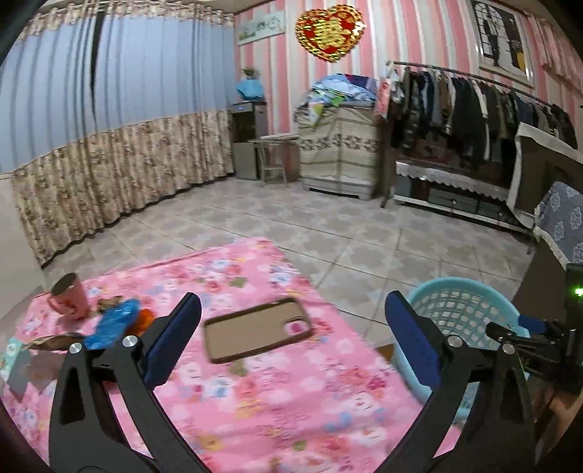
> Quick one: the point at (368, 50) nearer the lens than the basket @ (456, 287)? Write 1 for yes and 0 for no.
0
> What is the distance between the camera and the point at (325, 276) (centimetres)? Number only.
111.2
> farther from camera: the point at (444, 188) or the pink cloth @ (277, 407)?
point at (444, 188)
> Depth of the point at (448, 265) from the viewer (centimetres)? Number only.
110.2
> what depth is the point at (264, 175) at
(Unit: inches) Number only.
106.7
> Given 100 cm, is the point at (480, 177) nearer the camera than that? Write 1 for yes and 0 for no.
0
